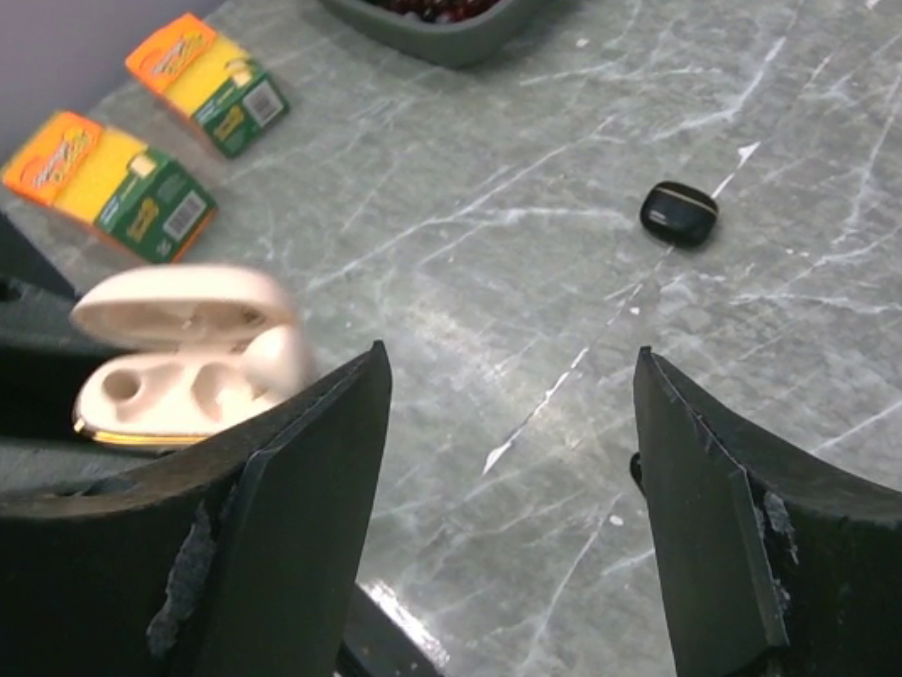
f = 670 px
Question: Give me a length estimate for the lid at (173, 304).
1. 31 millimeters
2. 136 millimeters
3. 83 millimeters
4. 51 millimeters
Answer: 4. 51 millimeters

